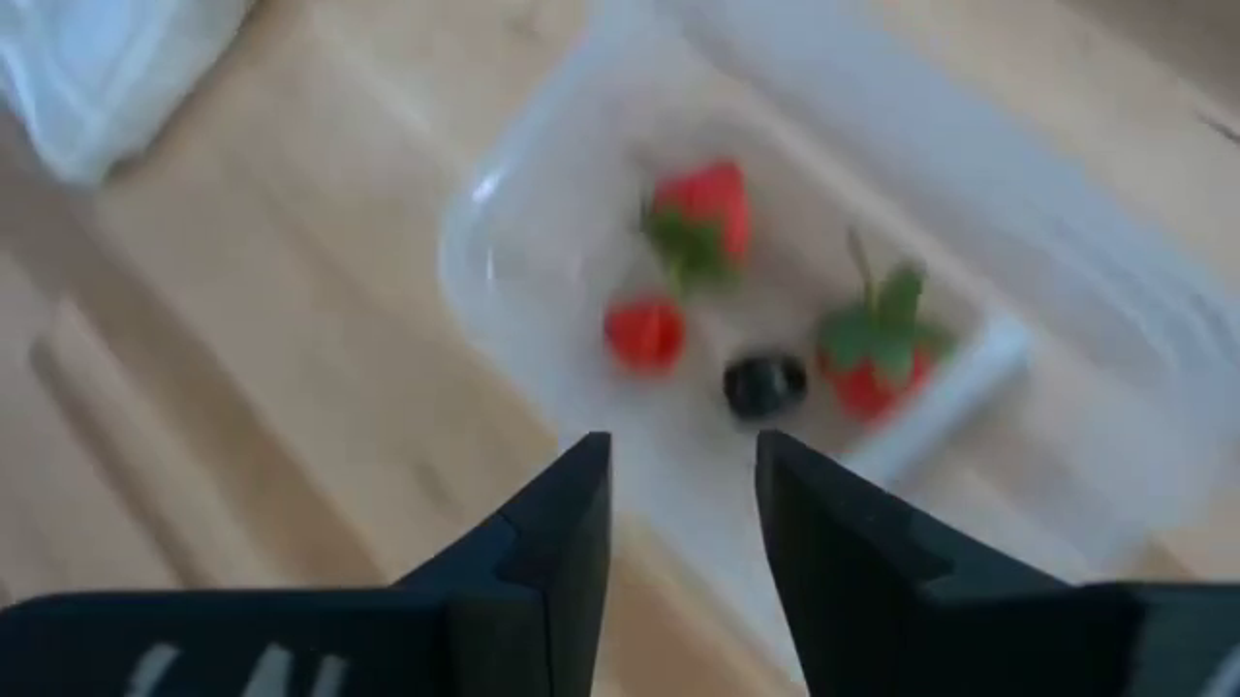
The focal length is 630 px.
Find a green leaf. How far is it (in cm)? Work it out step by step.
Location: (905, 279)
Endpoints: (892, 326), (906, 263)
Apparent span = √((906 - 892)² + (326 - 263)²) = 65 px
Actual span ≈ 2.0 cm
Depth = focal length · actual span / apparent span = 630 · 2.0 / 65 = 19.4 cm
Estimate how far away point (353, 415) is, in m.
0.26
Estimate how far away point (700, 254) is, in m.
0.21
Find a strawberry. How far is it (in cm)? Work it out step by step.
Location: (694, 221)
Endpoints: (686, 175), (714, 284)
Apparent span = √((714 - 686)² + (284 - 175)²) = 113 px
Actual span ≈ 3.8 cm
Depth = focal length · actual span / apparent span = 630 · 3.8 / 113 = 21.2 cm
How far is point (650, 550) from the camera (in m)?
0.22
